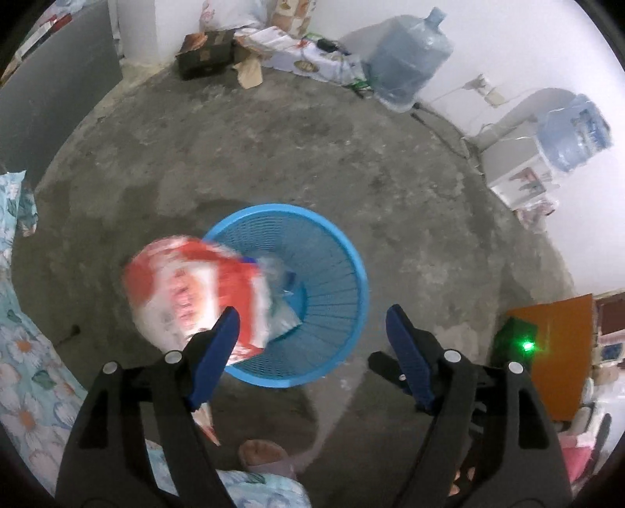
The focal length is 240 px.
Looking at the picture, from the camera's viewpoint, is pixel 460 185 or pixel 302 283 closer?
pixel 302 283

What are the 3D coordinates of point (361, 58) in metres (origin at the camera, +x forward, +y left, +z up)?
(0.776, -0.201, 0.813)

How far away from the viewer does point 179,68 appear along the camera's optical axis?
56.0cm

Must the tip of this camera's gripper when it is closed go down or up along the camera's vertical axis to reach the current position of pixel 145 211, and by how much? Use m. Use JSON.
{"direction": "up", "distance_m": 0.125}

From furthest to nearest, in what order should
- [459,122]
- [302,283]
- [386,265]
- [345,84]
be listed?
1. [459,122]
2. [345,84]
3. [386,265]
4. [302,283]

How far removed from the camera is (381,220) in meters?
0.652

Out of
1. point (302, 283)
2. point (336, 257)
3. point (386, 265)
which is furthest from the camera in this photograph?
point (386, 265)

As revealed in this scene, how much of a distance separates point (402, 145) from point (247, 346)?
2.651ft

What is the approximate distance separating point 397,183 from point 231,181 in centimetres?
49.6

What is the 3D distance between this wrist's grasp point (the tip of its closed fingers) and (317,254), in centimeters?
28.8

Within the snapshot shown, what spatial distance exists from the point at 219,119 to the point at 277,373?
663 mm

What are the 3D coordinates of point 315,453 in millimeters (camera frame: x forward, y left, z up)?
(443, -3, -518)

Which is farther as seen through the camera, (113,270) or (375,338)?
(375,338)

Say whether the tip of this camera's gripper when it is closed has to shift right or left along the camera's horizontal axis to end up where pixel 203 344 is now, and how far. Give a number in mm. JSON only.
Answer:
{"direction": "left", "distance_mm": 47}

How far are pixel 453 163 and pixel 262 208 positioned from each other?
905 mm

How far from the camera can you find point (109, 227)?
43.0cm

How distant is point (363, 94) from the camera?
0.790m

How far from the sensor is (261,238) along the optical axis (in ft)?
1.202

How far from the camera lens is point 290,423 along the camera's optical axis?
1.483 ft

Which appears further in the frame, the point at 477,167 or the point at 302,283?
the point at 477,167

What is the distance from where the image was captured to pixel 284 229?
36.2 centimetres

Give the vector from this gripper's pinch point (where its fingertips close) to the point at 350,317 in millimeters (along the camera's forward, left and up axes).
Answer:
(229, -57, -71)

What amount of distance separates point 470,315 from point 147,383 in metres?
0.876

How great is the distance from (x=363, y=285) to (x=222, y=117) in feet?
2.005

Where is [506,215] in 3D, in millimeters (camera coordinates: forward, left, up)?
(927, -983, 171)

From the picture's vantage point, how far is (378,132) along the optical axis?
75.5cm

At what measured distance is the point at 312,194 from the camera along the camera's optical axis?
60.9 centimetres
